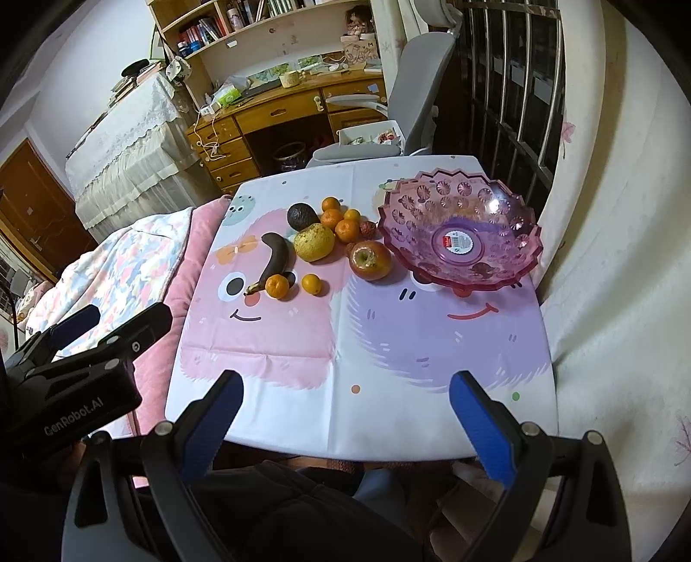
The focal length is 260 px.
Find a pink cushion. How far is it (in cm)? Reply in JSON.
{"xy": [154, 365], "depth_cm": 59.0}
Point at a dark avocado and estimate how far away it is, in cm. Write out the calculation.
Location: (301, 215)
Edges: (287, 222), (313, 210)
Apparent size = √((313 - 287)² + (222 - 210)²) = 29 px
True size ≈ 5.6 cm
Depth = focal length · true size / apparent size = 260 · 5.6 / 29 = 50.2 cm
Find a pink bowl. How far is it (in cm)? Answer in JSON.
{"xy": [457, 229], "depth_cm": 44.9}
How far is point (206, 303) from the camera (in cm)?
48.7
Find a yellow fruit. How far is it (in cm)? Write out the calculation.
Location: (313, 242)
Edges: (296, 254), (332, 232)
Apparent size = √((332 - 296)² + (254 - 232)²) = 42 px
True size ≈ 7.3 cm
Depth = focal length · true size / apparent size = 260 · 7.3 / 42 = 45.2 cm
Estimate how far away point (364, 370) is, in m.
0.362
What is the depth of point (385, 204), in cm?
42.2
